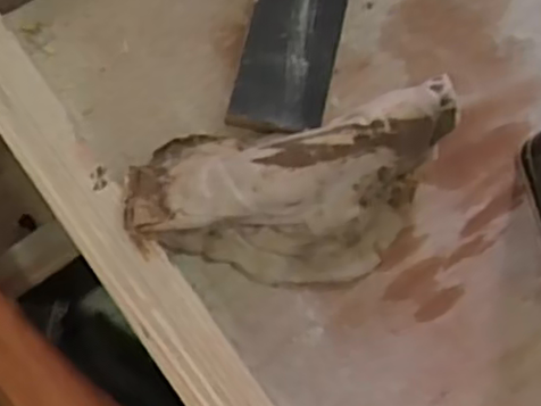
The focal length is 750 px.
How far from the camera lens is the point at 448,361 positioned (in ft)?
1.375

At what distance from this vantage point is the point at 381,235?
425 mm

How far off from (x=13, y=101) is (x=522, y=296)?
294 millimetres

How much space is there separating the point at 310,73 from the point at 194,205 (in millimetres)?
109

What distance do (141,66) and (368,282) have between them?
0.588 ft

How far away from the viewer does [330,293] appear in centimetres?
41.8

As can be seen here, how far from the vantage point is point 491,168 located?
446mm

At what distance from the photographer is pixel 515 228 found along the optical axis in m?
0.439

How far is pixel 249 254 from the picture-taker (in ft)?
1.352

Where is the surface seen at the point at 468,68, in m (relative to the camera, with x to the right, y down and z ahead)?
(0.115, -0.079, 0.455)

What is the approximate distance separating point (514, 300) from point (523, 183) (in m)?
0.066

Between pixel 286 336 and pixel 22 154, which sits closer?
pixel 22 154

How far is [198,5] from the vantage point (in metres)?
0.446

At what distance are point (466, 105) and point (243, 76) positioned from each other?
0.436 ft

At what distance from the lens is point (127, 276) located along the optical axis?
363 millimetres

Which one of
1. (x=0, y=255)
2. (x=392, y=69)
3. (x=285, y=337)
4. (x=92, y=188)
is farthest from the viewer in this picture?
(x=0, y=255)

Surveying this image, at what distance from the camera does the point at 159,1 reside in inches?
17.52

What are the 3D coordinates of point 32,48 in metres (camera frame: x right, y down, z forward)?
(-0.139, -0.091, 0.422)

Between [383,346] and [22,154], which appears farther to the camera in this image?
[383,346]

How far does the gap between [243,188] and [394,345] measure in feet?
0.408

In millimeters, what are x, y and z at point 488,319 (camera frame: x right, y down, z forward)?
(116, 62, 426)

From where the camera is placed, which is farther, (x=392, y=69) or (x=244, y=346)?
(x=392, y=69)

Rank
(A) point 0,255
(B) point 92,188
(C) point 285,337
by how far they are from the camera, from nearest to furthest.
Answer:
(B) point 92,188
(C) point 285,337
(A) point 0,255
